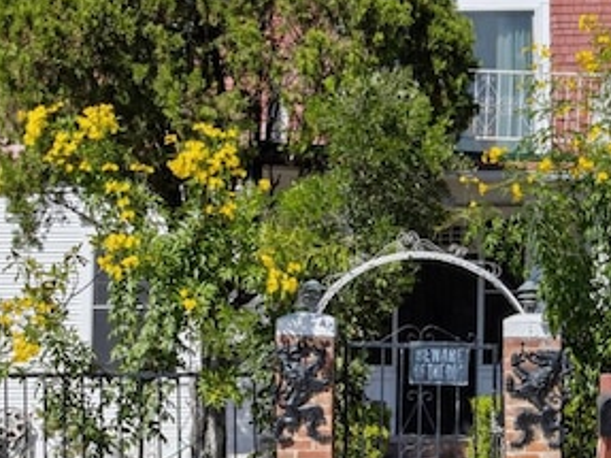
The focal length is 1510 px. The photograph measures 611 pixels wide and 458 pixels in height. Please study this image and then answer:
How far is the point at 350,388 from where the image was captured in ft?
33.9

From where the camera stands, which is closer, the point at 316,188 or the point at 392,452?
the point at 316,188

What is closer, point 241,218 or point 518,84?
point 241,218

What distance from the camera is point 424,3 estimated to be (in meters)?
12.4

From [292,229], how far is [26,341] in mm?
1963

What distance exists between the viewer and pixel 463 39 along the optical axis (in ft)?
41.7

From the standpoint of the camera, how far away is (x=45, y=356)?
11.3m

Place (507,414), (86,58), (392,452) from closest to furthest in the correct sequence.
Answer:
(507,414)
(86,58)
(392,452)

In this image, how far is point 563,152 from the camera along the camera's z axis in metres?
10.4

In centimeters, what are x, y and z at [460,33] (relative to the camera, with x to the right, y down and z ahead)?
(131, -166, 1269)

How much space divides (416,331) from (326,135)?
6054mm

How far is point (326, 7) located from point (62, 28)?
2.01 meters

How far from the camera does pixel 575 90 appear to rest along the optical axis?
12949mm

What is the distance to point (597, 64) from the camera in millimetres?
10696

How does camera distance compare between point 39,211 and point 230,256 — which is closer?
point 230,256

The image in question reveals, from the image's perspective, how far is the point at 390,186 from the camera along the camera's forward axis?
10945mm

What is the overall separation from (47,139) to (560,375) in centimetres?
431

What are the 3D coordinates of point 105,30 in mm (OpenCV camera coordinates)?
(-1531, -1522, 11786)

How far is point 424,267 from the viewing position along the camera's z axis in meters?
16.5

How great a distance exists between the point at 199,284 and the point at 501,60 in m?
7.13

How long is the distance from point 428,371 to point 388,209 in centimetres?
139

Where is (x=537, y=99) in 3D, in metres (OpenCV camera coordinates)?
(1.80, -1.01, 11.60)

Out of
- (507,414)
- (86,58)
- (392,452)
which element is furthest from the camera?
(392,452)
